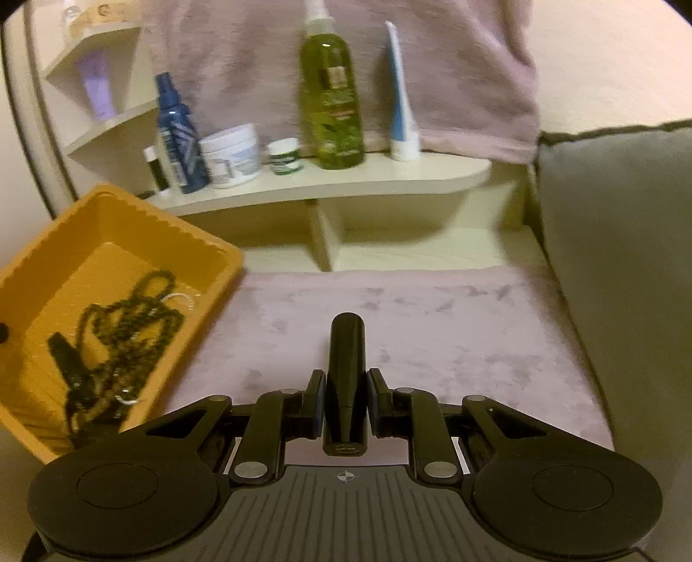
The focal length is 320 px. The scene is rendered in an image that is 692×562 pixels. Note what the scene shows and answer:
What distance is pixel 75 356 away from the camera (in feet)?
0.710

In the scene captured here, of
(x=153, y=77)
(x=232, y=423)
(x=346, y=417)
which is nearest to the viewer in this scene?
(x=232, y=423)

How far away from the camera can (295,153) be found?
0.305 metres

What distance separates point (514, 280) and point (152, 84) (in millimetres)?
494

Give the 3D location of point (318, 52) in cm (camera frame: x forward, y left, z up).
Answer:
(22.7, 2.2, 21.8)

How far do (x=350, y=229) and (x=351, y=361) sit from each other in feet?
0.943

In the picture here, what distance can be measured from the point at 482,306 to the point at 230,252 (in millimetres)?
248

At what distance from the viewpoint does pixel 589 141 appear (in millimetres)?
196

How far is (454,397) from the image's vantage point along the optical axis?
20.8cm

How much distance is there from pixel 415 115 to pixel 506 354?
24.0 centimetres

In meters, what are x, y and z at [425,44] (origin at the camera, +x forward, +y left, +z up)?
(0.230, -0.078, 0.240)

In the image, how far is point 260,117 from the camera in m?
0.313

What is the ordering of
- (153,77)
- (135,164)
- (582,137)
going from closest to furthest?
(582,137) → (153,77) → (135,164)

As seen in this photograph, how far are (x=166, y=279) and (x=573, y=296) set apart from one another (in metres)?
0.411

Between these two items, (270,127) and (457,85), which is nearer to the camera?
(457,85)

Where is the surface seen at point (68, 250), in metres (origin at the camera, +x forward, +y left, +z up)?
(0.261, 0.304, 0.054)

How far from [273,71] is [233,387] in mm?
311

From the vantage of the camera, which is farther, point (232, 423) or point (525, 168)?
point (525, 168)

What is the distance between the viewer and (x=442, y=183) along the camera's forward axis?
0.830ft

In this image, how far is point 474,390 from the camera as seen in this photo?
0.683ft

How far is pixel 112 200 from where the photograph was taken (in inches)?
11.55

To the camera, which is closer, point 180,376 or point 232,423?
point 232,423

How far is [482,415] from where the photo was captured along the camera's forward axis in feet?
0.247
